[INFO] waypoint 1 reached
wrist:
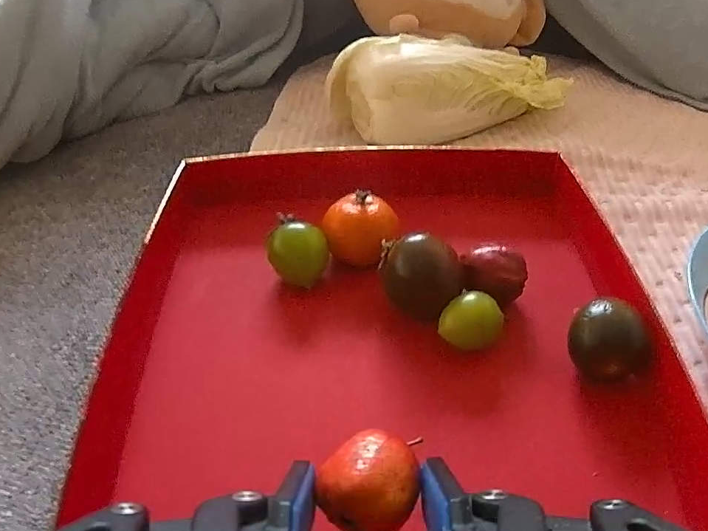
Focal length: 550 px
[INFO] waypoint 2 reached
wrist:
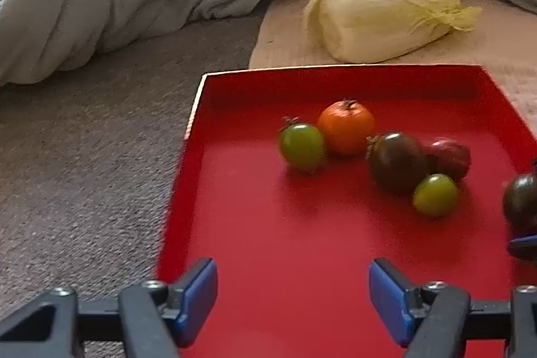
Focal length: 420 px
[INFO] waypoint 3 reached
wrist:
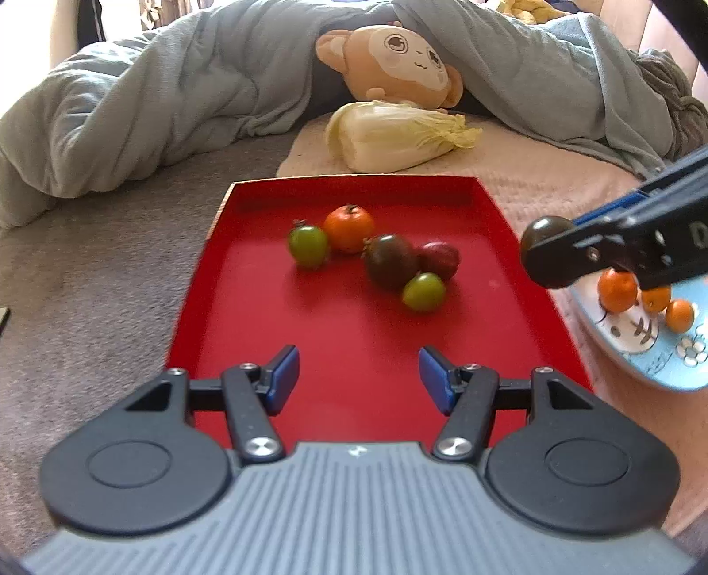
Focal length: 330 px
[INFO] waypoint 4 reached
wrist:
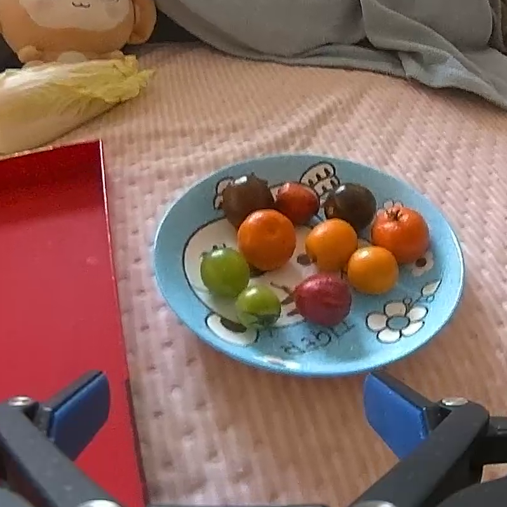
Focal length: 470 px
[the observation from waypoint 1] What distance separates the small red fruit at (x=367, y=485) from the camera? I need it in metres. Around 0.139 metres
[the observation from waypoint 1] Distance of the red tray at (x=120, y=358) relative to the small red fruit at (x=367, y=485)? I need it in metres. Around 0.138 metres
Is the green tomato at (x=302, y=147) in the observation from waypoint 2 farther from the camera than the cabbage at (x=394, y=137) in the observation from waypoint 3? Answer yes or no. No
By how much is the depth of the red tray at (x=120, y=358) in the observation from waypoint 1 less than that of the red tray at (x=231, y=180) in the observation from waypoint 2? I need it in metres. 0.063 metres
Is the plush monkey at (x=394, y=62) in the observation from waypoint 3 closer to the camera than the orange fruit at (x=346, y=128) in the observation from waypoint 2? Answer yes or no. No
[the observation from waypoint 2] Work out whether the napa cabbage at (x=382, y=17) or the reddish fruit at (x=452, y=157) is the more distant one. The napa cabbage
